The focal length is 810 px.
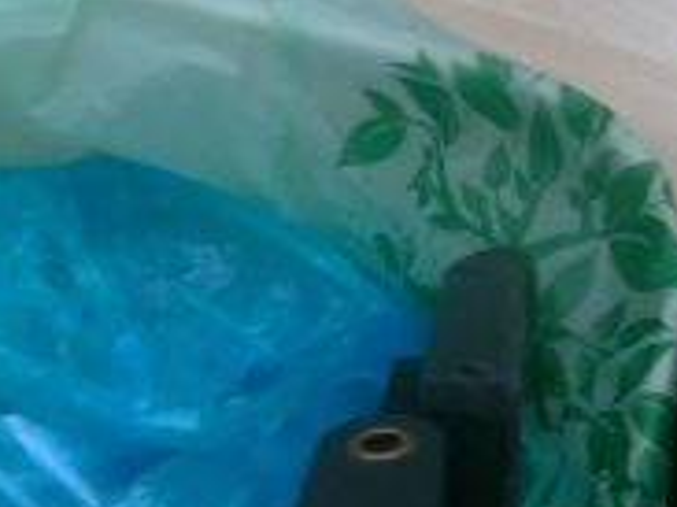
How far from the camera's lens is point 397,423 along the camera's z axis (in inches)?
2.86

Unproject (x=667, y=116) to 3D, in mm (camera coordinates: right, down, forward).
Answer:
(109, -46, 251)

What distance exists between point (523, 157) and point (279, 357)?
0.143 ft

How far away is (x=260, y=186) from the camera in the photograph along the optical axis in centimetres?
11.2

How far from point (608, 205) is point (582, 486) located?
0.098 feet

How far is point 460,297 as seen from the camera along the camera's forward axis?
0.284ft

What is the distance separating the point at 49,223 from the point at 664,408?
86 millimetres

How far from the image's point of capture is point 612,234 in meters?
0.083

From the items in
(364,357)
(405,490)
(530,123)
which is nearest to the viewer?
(405,490)

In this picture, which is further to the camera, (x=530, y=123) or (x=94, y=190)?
(x=94, y=190)

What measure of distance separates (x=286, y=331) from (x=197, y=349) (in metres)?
0.012

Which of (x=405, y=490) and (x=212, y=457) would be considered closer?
(x=405, y=490)

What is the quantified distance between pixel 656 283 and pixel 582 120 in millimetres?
19

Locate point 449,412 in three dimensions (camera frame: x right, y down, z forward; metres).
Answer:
(0.010, 0.015, 0.073)

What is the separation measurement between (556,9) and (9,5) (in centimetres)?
22.3

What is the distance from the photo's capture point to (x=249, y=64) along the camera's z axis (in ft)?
0.318

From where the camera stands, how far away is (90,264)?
0.120 metres

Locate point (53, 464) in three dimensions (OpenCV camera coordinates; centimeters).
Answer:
(-3.3, 2.6, 10.5)

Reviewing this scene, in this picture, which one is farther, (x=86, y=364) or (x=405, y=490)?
(x=86, y=364)

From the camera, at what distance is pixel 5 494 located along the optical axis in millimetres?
104

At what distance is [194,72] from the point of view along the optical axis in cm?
10.1

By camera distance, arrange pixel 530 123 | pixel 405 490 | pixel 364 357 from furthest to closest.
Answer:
pixel 364 357 → pixel 530 123 → pixel 405 490

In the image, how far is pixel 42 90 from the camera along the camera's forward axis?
0.353 feet
